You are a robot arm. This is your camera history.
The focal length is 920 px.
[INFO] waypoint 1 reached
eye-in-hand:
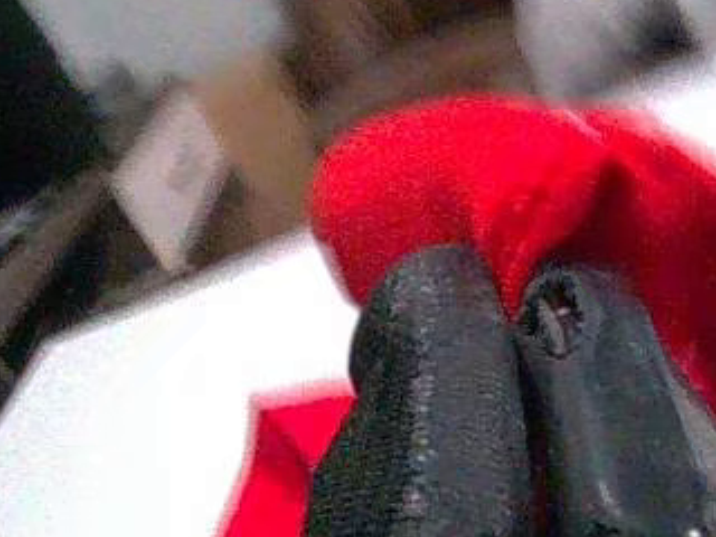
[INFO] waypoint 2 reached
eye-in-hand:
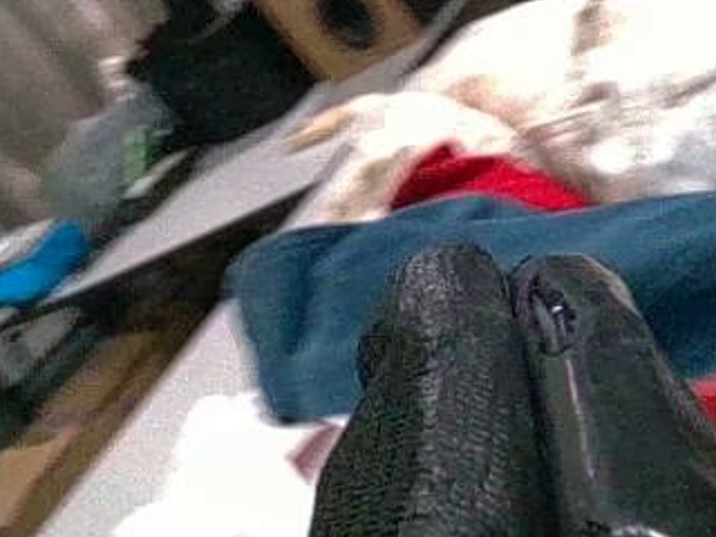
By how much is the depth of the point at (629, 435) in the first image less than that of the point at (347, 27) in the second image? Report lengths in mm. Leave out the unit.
1231

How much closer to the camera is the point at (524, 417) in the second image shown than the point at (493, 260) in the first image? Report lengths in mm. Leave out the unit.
20

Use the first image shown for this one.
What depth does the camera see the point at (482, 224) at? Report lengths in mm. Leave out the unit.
89

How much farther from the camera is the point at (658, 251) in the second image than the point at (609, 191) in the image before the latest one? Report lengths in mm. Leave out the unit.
244

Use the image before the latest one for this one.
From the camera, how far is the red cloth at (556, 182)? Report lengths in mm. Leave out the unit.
88

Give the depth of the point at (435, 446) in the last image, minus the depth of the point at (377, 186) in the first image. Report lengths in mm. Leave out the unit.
-44

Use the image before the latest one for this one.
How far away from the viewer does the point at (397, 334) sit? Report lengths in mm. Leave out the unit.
73

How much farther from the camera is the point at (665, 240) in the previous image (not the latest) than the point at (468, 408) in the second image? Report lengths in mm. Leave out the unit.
25

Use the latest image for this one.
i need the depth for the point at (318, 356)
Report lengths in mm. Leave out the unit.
441

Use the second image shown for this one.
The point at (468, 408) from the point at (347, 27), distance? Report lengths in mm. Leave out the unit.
1278

